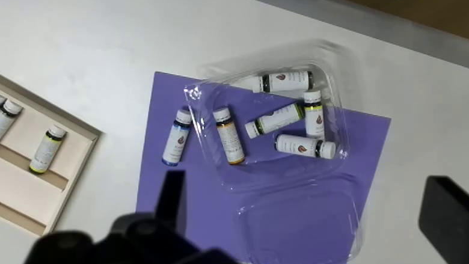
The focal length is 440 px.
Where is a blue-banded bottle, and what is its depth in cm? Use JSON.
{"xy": [178, 138], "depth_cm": 60.0}
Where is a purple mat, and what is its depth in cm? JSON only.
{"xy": [209, 210], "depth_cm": 65.0}
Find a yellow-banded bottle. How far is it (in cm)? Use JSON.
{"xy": [47, 149], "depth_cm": 61.5}
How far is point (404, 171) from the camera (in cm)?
62.1
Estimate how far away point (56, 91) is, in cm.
61.6
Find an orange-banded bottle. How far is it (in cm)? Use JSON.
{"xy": [229, 136], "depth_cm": 59.6}
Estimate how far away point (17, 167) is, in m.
0.628
